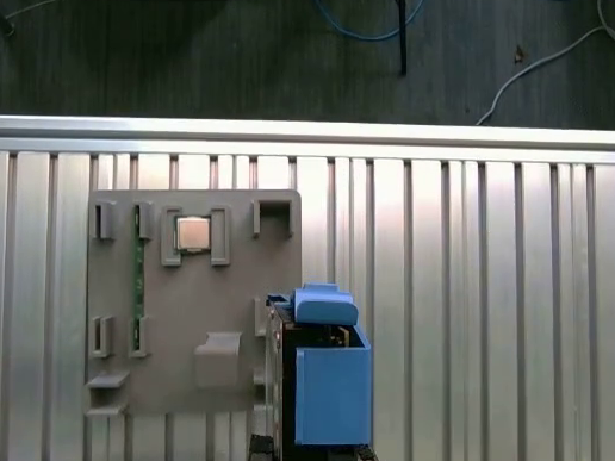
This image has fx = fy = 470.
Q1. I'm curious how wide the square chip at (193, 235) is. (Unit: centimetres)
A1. about 2.9 centimetres

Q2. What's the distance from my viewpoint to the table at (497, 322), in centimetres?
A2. about 48.3 centimetres

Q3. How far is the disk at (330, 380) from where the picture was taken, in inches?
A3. about 4.9 inches

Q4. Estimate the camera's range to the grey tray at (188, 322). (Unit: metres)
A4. about 0.457 metres

